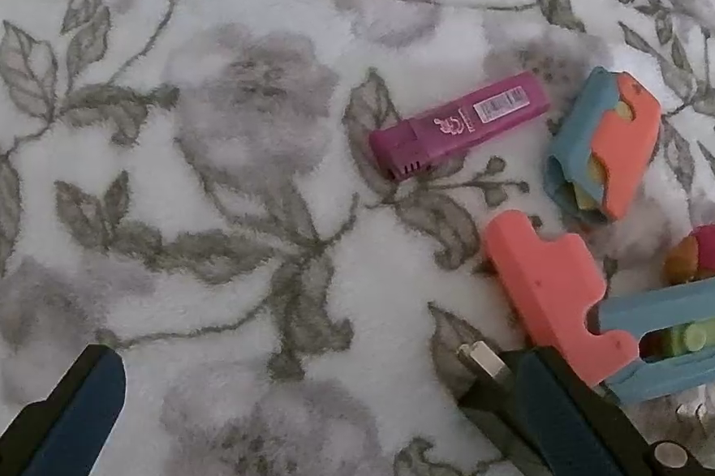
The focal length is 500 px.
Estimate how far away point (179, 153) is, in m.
0.17
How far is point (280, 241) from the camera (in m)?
0.17
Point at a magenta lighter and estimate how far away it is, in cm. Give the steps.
Pixel: (407, 147)
Edges: (450, 102), (469, 148)
Size in the image = √((469 − 450)² + (148 − 102)²) = 50 px
Real size ≈ 1.9 cm
Depth = focal length × real size ÷ size in the image = 500 × 1.9 ÷ 50 = 19.0 cm
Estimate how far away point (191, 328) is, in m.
0.16
